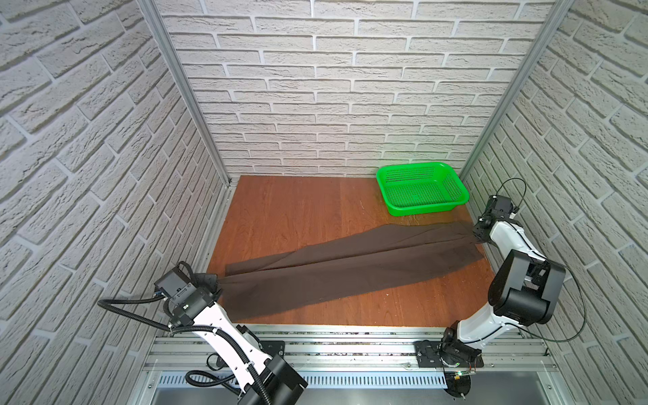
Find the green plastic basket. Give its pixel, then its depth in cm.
(405, 189), 121.6 cm
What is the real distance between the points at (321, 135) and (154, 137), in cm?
61.0
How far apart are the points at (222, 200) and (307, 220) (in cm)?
46.5
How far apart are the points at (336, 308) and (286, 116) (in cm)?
77.5
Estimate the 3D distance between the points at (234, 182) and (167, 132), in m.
0.456
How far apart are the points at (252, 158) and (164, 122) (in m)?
0.415
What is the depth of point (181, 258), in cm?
90.0
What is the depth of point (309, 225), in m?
1.075
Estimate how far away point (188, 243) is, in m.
0.949
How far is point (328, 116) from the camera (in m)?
1.022
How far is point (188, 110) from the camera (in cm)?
94.6
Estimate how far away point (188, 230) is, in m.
0.945
